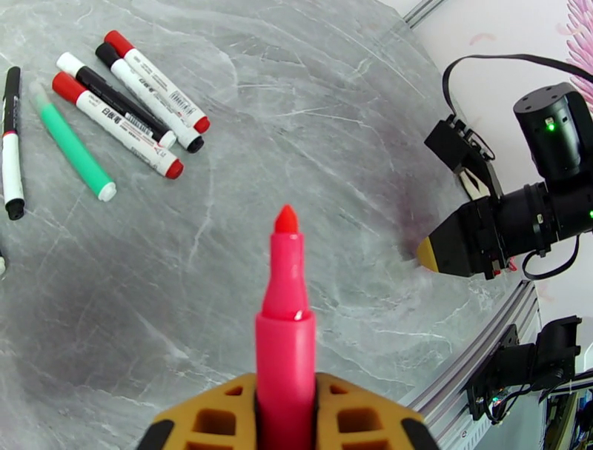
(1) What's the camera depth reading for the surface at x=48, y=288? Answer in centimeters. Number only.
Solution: 14.7
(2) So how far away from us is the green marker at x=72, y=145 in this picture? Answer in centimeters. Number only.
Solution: 16.7
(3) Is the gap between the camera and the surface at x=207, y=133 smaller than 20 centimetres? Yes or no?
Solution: No
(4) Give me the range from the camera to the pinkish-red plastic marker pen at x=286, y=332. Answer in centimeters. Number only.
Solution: 6.8
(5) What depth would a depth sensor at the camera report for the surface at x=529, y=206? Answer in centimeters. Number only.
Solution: 19.9
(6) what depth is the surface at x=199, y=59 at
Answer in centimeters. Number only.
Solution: 25.5
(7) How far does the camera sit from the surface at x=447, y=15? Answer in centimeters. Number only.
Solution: 55.6
